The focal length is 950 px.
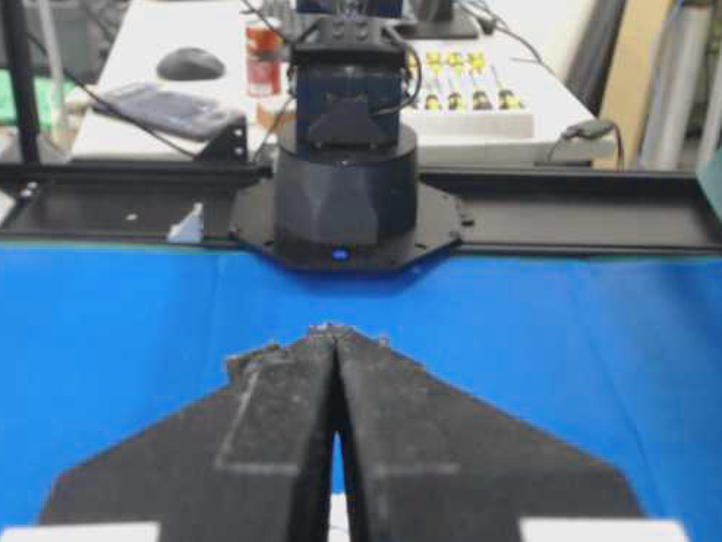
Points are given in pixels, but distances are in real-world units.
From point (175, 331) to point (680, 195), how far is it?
1.665 feet

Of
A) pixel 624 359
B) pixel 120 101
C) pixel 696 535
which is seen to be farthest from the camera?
pixel 120 101

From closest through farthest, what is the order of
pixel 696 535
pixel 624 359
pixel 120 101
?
1. pixel 696 535
2. pixel 624 359
3. pixel 120 101

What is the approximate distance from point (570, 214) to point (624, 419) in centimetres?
31.8

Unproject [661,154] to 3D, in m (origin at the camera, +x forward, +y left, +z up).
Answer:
(2.666, -0.824, 0.319)

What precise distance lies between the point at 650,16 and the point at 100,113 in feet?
6.474

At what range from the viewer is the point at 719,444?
58.0 centimetres

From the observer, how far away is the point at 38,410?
0.609 m

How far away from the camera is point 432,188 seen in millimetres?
940

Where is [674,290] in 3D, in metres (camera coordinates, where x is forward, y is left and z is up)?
(0.741, -0.241, -0.015)

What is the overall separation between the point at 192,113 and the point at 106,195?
10.01 inches

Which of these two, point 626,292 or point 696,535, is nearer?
point 696,535

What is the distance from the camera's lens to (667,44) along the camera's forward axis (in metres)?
2.602

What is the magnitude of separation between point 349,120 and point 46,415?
31.8 centimetres

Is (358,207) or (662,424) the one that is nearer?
(662,424)

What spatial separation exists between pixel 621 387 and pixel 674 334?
0.267 ft

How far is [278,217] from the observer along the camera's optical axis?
81.0 cm

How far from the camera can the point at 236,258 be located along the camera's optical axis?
0.790 metres

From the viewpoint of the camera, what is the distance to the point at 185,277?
0.762 m

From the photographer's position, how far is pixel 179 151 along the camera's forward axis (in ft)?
3.439

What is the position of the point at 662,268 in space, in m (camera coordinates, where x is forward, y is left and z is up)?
(0.772, -0.241, 0.002)

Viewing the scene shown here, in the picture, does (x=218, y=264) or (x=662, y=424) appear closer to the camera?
(x=662, y=424)

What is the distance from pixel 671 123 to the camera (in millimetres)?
2619
